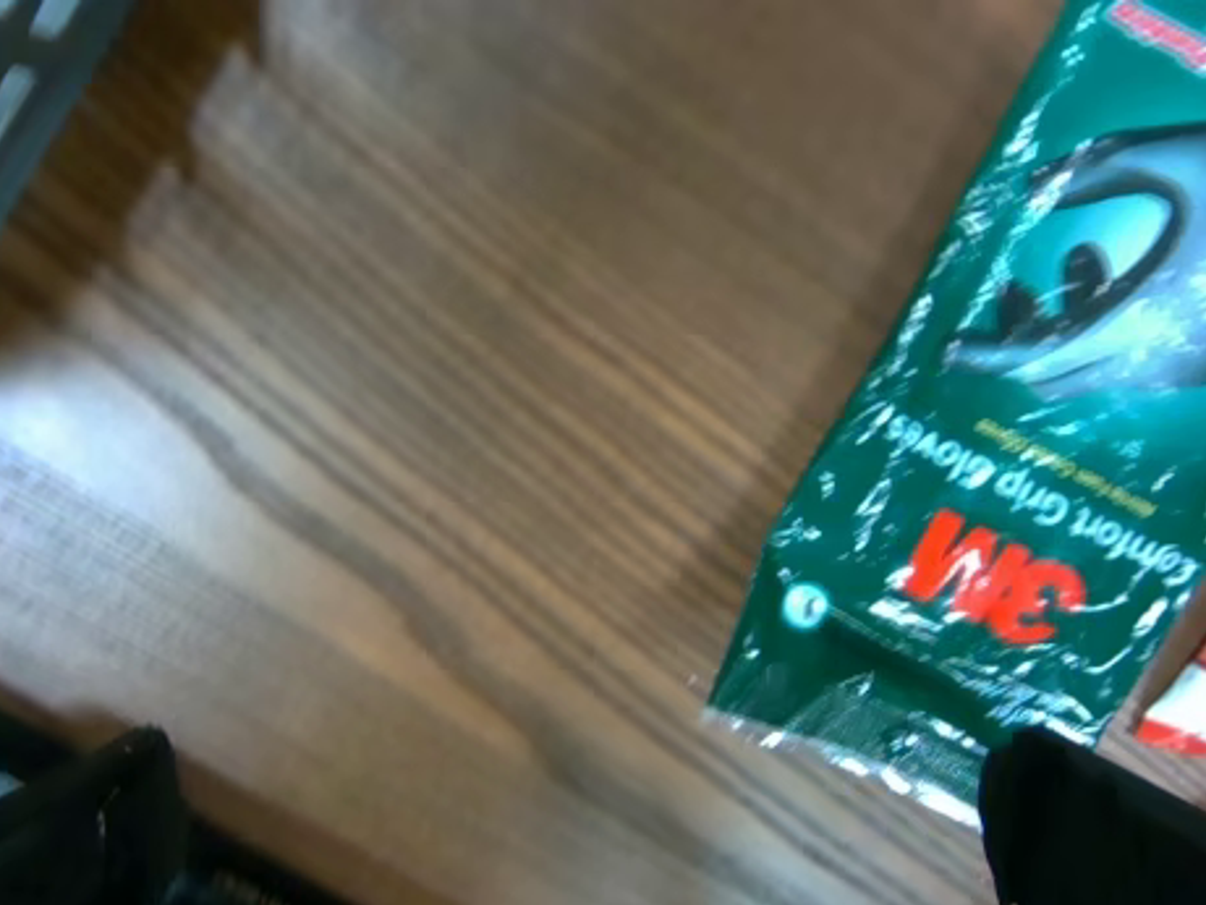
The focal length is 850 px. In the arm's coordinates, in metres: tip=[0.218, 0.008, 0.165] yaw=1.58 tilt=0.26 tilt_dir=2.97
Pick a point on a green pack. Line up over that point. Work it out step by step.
Green pack: at (1183, 226)
Spot straight below the gripper: (567, 466)
Error right in the image ~ 0.177 m
Error up in the image ~ 0.074 m
Image right, in the arm's axes = (cos(yaw), sin(yaw)) = (cos(1.58), sin(1.58)) = (-0.009, 1.000)
Image up, in the arm's axes = (-sin(yaw), cos(yaw)) = (-1.000, -0.009)
Move = error right * image right + error up * image up = 0.177 * (-0.009, 1.000) + 0.074 * (-1.000, -0.009) = (-0.076, 0.176) m
New position = tip + move = (0.218, 0.008) + (-0.076, 0.176) = (0.142, 0.184) m
Distance to move = sqrt((-0.076)**2 + 0.176**2) = 0.192 m
Lined up before the move (within 0.02 m)? 0.192 >= 0.02, so no
